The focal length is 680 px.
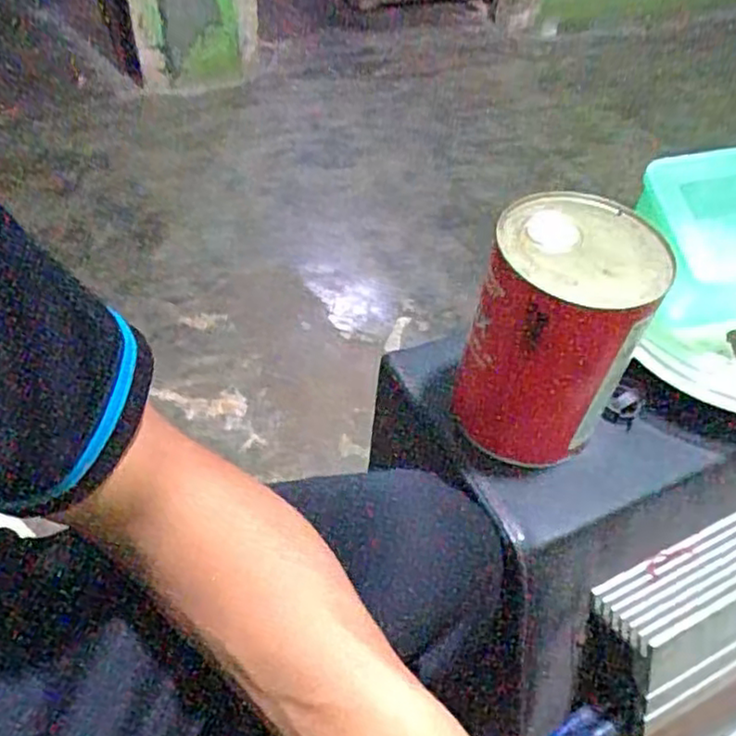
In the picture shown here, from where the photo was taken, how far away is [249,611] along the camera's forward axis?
1.020 feet

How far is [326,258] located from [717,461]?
898 mm

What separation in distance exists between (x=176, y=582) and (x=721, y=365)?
1.340 ft

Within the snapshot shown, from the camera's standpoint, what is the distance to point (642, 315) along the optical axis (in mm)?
360

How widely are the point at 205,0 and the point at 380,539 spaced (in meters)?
1.564

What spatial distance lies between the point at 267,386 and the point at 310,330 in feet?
0.443

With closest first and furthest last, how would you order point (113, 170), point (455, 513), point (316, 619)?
point (316, 619)
point (455, 513)
point (113, 170)

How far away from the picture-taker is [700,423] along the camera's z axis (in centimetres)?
47.3

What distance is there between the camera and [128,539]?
32.3 cm

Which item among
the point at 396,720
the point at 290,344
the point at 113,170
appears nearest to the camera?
the point at 396,720

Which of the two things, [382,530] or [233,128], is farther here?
[233,128]

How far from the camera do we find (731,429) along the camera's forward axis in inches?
18.43

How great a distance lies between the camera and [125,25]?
1553mm

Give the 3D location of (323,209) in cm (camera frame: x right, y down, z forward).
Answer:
(-8.7, -31.4, 134.8)

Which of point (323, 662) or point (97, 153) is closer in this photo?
point (323, 662)

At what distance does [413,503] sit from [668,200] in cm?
31.6

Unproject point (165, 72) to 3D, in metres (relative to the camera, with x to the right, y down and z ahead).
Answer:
(-0.493, -0.719, 1.663)

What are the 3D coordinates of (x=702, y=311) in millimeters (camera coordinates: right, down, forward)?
(256, -43, 523)

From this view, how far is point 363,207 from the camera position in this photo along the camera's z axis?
1349 mm

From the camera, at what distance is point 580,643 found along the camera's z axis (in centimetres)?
47.8

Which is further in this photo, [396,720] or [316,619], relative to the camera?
[316,619]

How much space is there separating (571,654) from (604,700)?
0.036 meters

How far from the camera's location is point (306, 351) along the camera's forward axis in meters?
1.057
